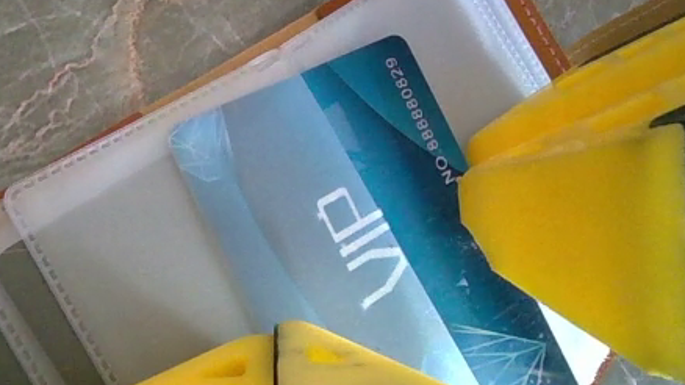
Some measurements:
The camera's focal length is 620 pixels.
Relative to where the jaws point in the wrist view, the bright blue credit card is 1.8 cm up.
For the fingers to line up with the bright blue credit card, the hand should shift 0.6 cm to the right.
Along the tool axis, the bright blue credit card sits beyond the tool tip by 2.5 cm.
